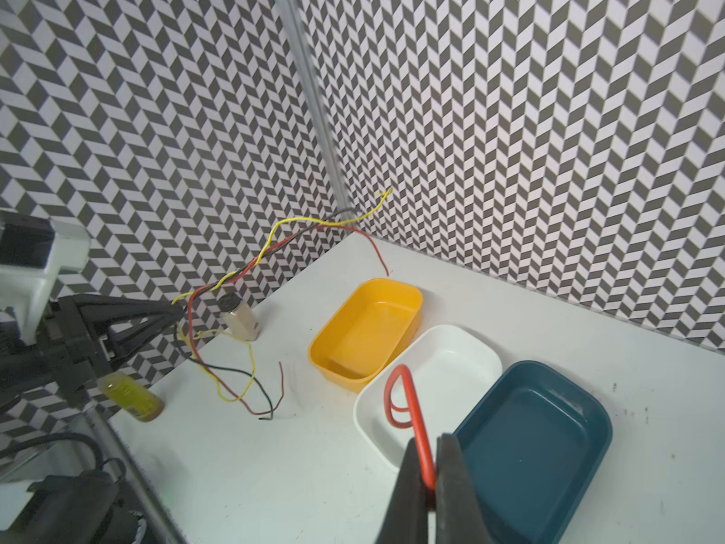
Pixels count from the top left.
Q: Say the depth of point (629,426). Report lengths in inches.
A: 16.0 in.
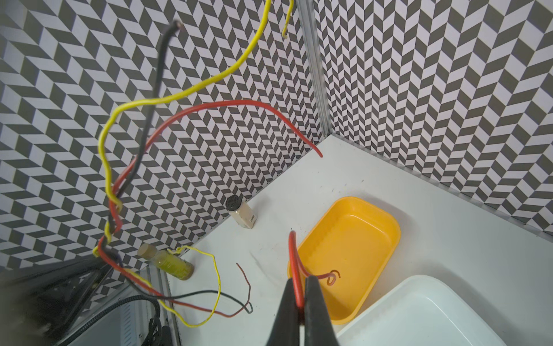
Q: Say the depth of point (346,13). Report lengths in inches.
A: 18.5 in.
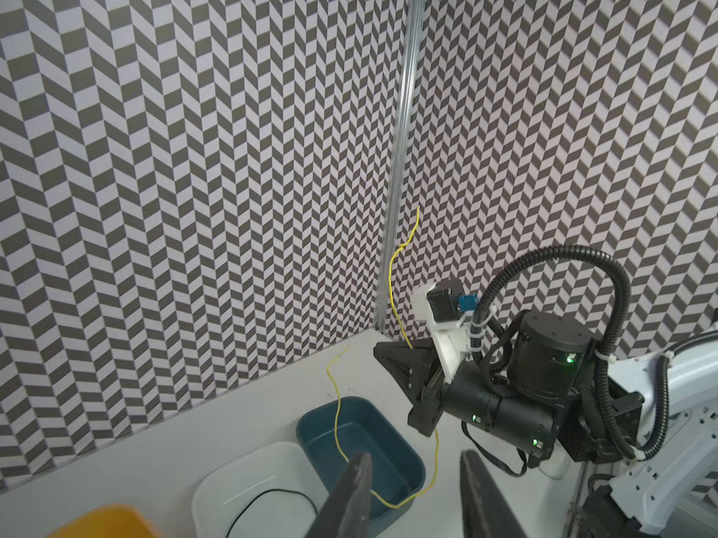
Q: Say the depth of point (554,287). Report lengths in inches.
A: 25.0 in.
